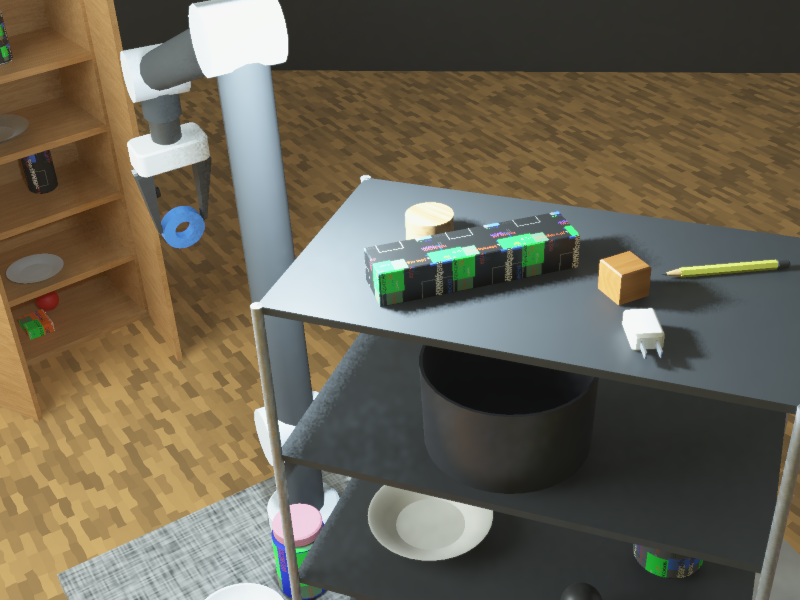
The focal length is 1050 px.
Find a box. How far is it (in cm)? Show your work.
Pixel: (470, 258)
Edge pixels: (366, 278), (579, 238)
Size in pixels = sqrt((579 - 366)^2 + (278 - 238)^2) = 217 px
True size ≈ 19.6 cm
Distance = focal length * true size / size in pixels = 1050 * 19.6 / 217 = 94.8 cm
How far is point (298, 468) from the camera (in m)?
1.366
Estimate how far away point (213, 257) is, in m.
3.261
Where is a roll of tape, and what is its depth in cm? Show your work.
Pixel: (176, 219)
Edge pixels: (165, 239), (199, 214)
Size in pixels = sqrt((199 - 165)^2 + (239 - 214)^2) = 42 px
True size ≈ 7.0 cm
Distance = focal length * true size / size in pixels = 1050 * 7.0 / 42 = 175.0 cm
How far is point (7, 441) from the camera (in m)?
2.572
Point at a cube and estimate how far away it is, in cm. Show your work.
Pixel: (624, 278)
Edge pixels: (598, 286), (650, 270)
Size in pixels = sqrt((650 - 598)^2 + (286 - 270)^2) = 54 px
True size ≈ 4.7 cm
Distance = focal length * true size / size in pixels = 1050 * 4.7 / 54 = 91.4 cm
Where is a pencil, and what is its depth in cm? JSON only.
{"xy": [730, 268], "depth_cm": 94.5}
